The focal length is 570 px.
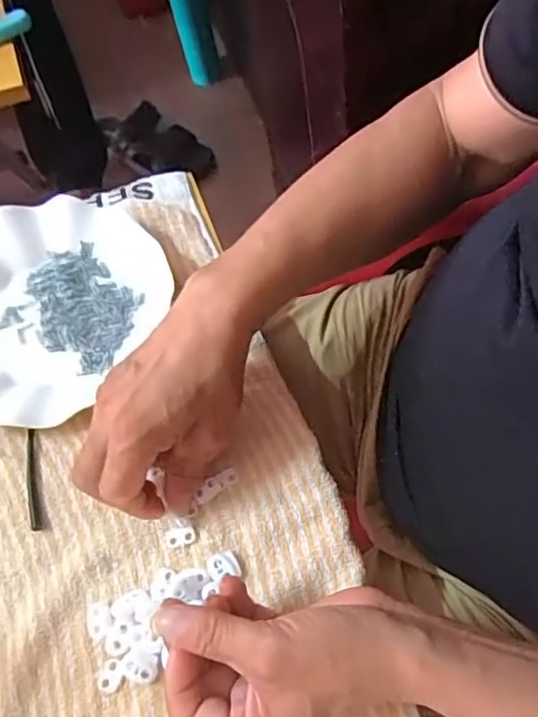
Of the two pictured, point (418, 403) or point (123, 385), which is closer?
point (123, 385)

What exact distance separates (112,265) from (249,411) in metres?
0.16

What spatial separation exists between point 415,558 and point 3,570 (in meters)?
0.28

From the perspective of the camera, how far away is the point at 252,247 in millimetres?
364

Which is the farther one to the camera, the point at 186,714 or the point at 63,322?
the point at 63,322

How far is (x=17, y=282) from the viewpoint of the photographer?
1.589 ft

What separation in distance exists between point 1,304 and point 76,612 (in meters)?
0.24

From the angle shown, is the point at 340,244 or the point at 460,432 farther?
the point at 340,244

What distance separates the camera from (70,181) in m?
1.27

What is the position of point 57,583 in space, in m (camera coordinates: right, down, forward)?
(-0.133, 0.145, 0.367)

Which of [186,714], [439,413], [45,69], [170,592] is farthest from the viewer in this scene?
[45,69]

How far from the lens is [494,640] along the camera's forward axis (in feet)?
0.89

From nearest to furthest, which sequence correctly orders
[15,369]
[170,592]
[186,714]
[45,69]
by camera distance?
[186,714]
[170,592]
[15,369]
[45,69]

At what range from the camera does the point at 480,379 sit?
0.34m

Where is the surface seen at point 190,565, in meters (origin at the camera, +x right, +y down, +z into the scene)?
(-0.050, 0.135, 0.361)

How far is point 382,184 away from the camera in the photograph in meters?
0.40

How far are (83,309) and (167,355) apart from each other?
14.9 centimetres

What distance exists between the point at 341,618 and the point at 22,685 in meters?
0.21

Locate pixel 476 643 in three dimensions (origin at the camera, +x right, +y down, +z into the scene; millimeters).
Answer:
(108, 148, 264)

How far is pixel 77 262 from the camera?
479 millimetres

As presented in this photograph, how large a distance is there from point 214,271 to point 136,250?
5.24 inches

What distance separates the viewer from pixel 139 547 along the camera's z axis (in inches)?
14.69

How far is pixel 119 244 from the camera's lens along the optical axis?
476 millimetres
